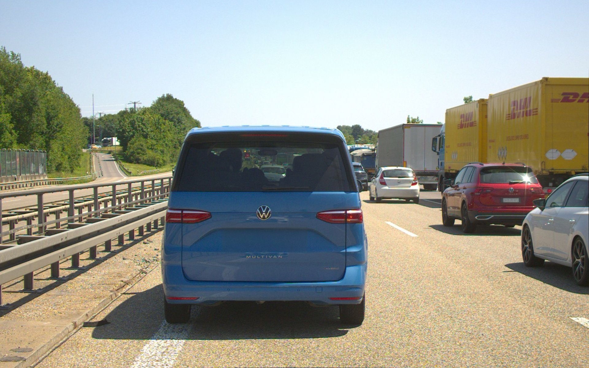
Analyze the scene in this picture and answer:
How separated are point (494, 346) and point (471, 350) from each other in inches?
12.8

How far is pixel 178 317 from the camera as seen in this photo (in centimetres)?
951

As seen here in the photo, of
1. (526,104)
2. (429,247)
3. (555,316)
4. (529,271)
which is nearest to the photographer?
(555,316)

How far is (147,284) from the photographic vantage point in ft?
43.3

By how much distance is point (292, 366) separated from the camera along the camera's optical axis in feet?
26.0

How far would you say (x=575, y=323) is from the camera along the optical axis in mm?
10252

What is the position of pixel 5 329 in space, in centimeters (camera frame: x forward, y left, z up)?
(905, 247, -128)

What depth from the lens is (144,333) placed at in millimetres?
9470

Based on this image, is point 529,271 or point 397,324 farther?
point 529,271

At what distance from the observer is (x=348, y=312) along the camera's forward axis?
30.6 ft

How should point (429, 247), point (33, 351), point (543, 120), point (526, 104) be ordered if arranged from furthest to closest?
point (526, 104), point (543, 120), point (429, 247), point (33, 351)

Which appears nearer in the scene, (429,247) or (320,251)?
(320,251)

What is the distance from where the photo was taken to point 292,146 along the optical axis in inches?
366

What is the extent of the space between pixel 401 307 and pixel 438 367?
3358 millimetres

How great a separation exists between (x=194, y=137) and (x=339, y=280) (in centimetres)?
180

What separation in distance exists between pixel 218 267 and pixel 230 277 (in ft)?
0.45

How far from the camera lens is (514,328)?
9.78 meters

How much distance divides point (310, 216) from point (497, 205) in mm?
14873

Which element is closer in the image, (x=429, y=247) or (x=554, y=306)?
(x=554, y=306)

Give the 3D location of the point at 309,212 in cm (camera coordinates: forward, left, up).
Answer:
(920, -15, -28)

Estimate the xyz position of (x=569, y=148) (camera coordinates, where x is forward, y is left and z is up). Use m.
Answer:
(29.75, -7.84, 0.90)

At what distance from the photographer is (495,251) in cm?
1876

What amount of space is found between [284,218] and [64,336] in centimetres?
211
